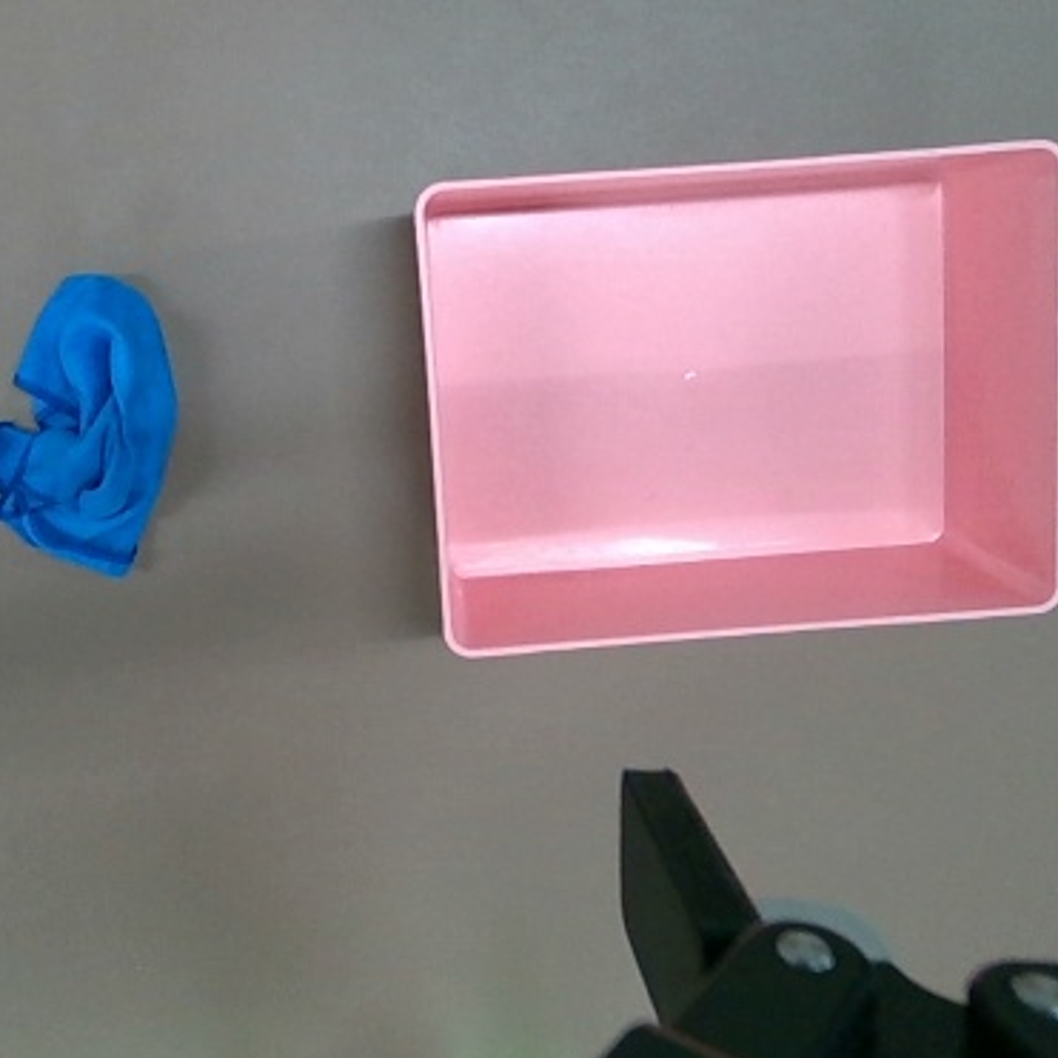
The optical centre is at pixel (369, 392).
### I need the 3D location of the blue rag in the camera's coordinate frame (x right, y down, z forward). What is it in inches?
(-6.2, 1.8, 23.7)

